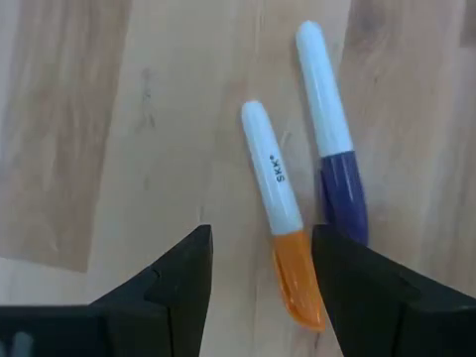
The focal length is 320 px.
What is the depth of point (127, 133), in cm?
13.2
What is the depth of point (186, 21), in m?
0.130
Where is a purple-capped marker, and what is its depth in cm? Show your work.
Pixel: (343, 194)
Endpoints: (315, 136), (348, 131)
Apparent size = √((348 − 315)² + (136 − 131)²) = 33 px
Real size ≈ 1.2 cm
Depth = focal length × real size ÷ apparent size = 320 × 1.2 ÷ 33 = 11.6 cm
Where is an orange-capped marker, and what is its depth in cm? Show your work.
Pixel: (293, 251)
Endpoints: (258, 102), (308, 327)
Apparent size = √((308 − 258)² + (327 − 102)²) = 230 px
Real size ≈ 8.5 cm
Depth = focal length × real size ÷ apparent size = 320 × 8.5 ÷ 230 = 11.8 cm
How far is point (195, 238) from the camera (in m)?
0.095
